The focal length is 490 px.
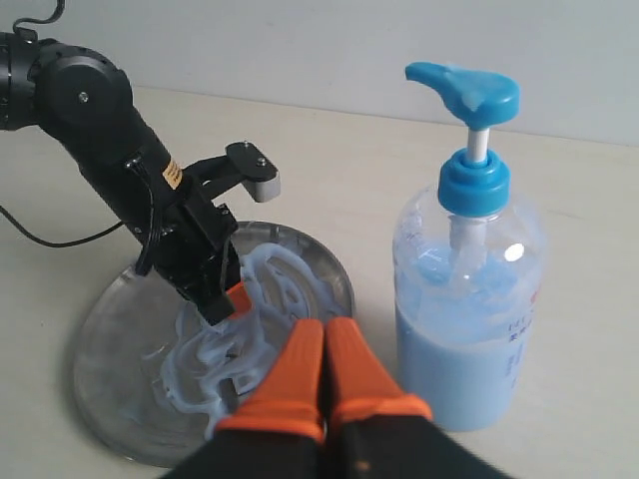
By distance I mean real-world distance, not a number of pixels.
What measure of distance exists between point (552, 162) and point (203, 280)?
1.385 feet

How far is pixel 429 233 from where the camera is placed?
27.4 centimetres

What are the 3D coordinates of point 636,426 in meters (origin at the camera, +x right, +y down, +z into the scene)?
(0.226, 0.147, 0.352)

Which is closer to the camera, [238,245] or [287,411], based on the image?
[287,411]

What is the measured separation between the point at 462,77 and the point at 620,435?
0.290m

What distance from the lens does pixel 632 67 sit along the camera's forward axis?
517 millimetres

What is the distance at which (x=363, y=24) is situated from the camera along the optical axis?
60.9 centimetres

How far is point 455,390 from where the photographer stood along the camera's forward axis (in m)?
0.323

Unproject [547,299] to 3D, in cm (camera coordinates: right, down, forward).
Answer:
(20.3, 7.1, 43.9)

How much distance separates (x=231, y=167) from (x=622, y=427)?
34.3 cm

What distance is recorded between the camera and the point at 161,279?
1.642ft

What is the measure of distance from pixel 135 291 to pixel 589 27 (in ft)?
1.746

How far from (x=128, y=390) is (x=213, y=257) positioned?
14.4cm

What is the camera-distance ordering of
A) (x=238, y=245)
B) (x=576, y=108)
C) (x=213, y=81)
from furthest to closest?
(x=213, y=81), (x=576, y=108), (x=238, y=245)

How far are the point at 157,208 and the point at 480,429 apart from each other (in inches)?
11.19

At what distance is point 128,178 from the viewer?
338 mm

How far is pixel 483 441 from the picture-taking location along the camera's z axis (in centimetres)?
35.9

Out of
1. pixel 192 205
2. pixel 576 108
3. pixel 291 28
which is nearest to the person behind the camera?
pixel 192 205

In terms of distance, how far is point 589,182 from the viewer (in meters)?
0.541

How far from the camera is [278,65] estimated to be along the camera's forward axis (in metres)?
0.704

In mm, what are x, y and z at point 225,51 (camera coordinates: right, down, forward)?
(-136, -248, 726)

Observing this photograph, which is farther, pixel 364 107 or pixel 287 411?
pixel 364 107

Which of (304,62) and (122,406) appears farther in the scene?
(304,62)
